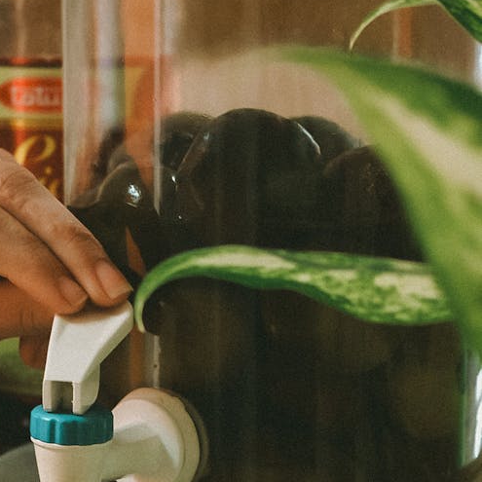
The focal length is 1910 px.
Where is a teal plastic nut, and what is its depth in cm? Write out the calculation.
Pixel: (71, 426)
Edge pixels: (31, 426), (113, 426)
Size in pixels = 113 − 31 = 82 px
Physical size ≈ 2.7 cm
Depth = focal length × physical size / size in pixels = 1910 × 2.7 / 82 = 62.9 cm
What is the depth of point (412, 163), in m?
0.35
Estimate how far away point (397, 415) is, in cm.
66.9
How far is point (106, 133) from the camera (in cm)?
75.8
